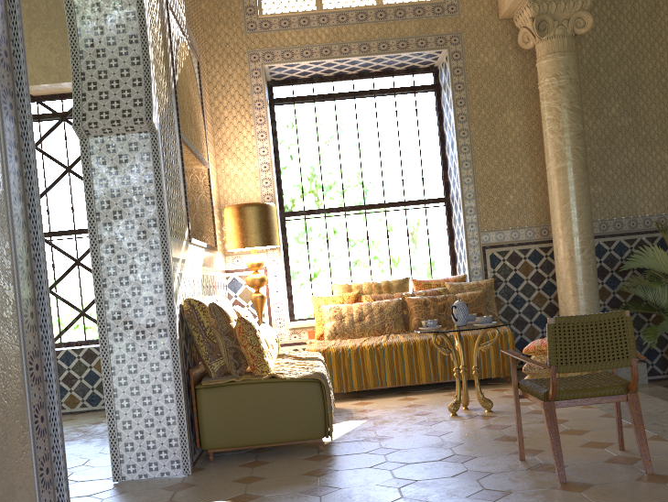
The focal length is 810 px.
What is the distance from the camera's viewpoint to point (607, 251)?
1244 cm

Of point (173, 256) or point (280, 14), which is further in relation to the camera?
point (280, 14)

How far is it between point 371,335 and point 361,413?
2008 millimetres

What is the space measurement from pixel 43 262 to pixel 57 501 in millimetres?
1120

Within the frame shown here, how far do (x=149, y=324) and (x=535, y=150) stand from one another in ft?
24.2

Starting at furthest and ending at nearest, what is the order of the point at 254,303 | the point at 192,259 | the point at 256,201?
the point at 256,201 → the point at 254,303 → the point at 192,259

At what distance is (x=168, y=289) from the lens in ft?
23.8

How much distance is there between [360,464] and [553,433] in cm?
180

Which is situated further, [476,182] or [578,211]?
[476,182]

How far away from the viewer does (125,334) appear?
7233 mm

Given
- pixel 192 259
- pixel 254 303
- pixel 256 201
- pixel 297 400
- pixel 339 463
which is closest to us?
pixel 339 463

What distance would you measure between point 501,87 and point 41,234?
9.83 m

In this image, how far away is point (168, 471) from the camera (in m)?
7.19

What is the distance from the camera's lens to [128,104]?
7.21 metres

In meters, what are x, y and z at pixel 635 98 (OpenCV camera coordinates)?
(4.62, -2.33, 12.55)

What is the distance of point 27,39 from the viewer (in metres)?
12.3

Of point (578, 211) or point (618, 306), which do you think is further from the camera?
point (618, 306)

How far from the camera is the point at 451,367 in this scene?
10950 millimetres

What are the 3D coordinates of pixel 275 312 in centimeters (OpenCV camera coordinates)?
(-88, 94, 1226)

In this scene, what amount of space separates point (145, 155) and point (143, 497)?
9.76ft

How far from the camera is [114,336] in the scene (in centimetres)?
723

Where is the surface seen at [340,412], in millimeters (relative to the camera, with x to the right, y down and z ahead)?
(85, 1996, 9918)

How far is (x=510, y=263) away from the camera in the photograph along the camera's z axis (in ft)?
40.6
